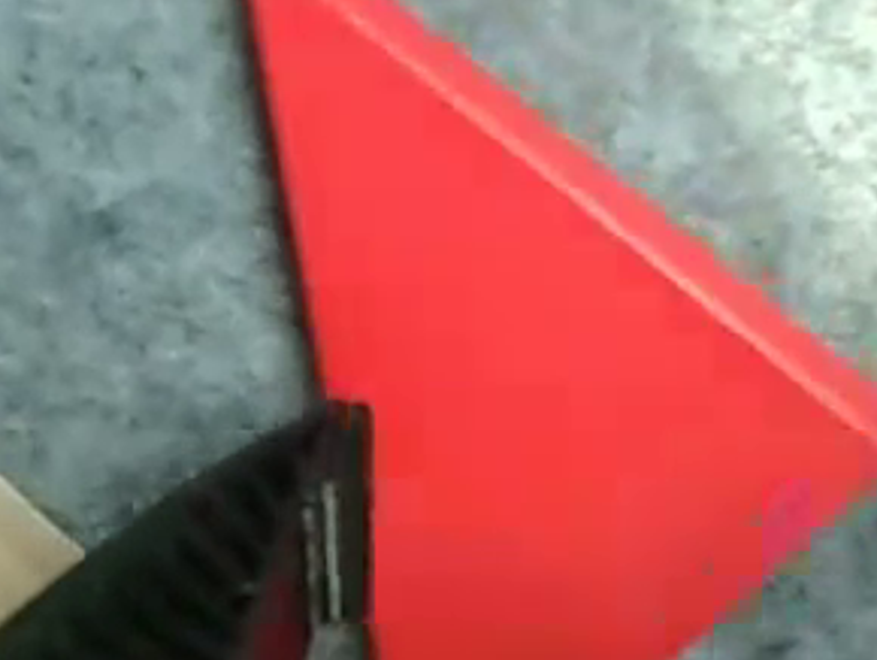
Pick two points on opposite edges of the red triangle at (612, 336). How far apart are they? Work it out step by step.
Actual size: about 4.0 cm
Edges: (328, 392), (776, 305)
Size in pixels = sqrt((776 - 328)^2 + (392 - 305)^2) = 456 px
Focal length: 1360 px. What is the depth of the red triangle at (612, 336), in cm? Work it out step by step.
Depth = focal length * actual size / size in pixels = 1360 * 4.0 / 456 = 11.9 cm
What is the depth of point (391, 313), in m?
0.115
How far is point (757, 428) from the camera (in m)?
0.115
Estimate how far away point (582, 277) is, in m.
0.111
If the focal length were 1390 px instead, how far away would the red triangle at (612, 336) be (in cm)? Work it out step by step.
Depth = focal length * actual size / size in pixels = 1390 * 4.0 / 456 = 12.2 cm
